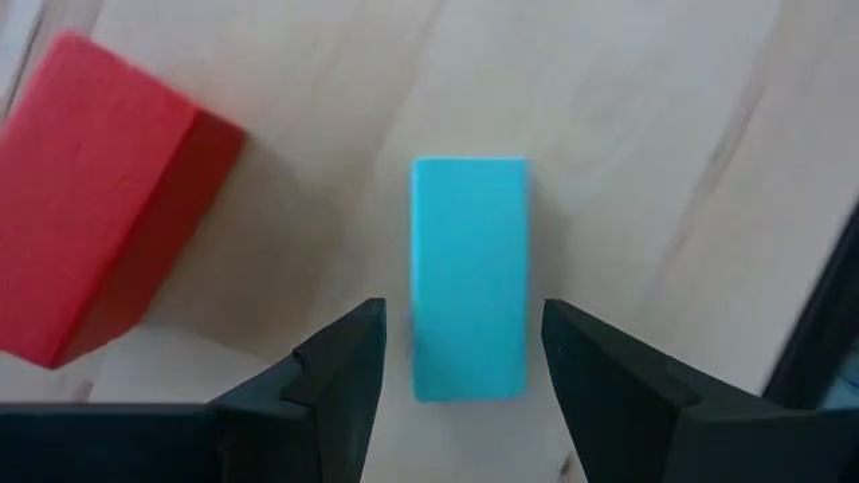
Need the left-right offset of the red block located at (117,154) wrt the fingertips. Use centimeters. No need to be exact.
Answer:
left by 7
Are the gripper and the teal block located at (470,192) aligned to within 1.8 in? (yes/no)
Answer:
Yes
